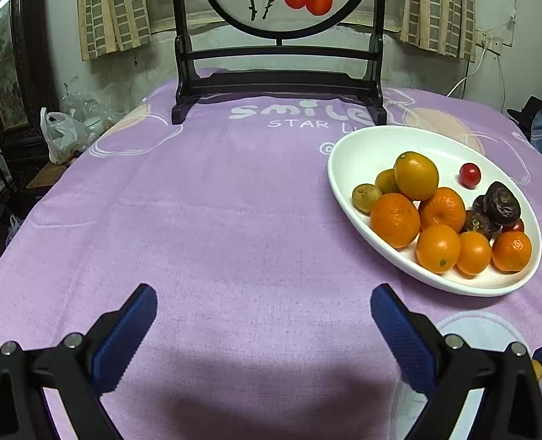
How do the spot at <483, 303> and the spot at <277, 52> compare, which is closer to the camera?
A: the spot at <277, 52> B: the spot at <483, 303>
B
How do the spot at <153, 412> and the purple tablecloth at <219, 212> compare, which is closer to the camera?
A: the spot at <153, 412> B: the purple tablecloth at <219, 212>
A
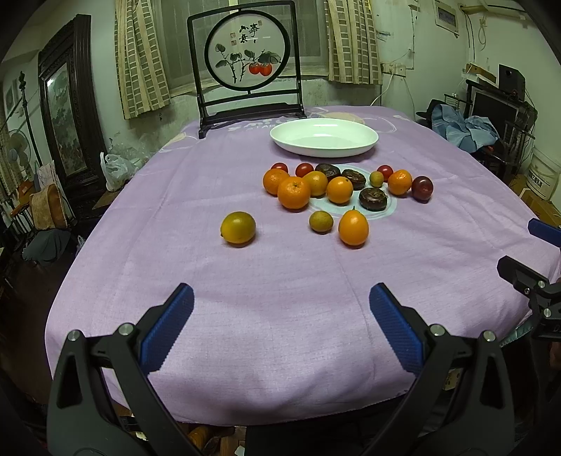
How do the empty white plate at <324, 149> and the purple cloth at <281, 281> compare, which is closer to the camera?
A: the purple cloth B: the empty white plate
A
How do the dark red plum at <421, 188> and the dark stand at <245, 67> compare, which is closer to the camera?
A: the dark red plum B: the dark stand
A
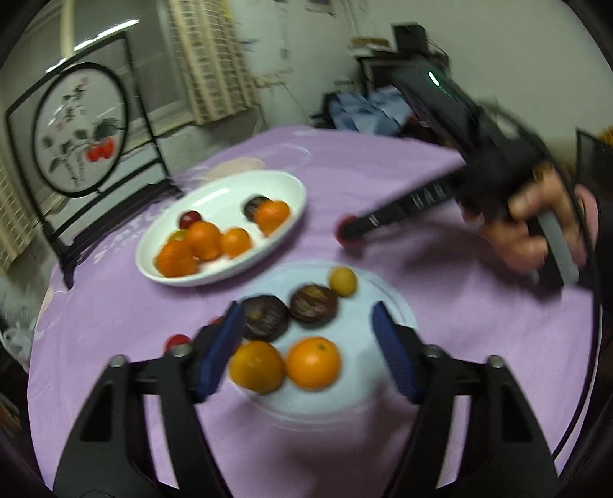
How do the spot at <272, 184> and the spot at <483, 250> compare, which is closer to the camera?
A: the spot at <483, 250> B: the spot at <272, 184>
A
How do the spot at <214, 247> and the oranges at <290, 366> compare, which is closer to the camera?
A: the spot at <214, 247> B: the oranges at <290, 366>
B
